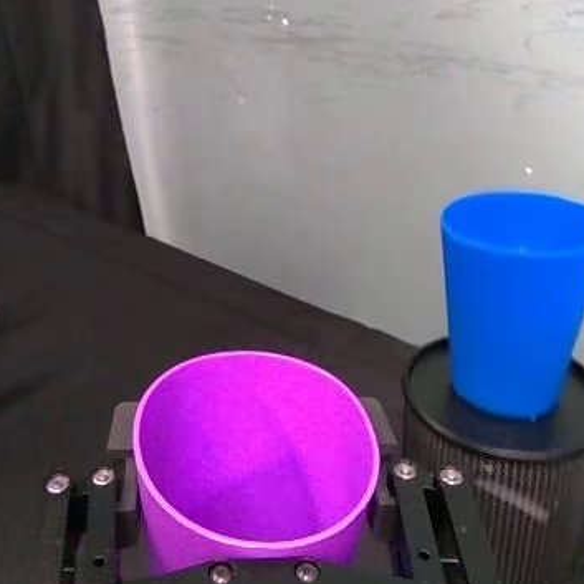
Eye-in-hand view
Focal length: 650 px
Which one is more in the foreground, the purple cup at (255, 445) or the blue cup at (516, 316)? the purple cup
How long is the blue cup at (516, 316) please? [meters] 0.095 m
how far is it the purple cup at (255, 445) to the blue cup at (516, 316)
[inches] 5.3 in
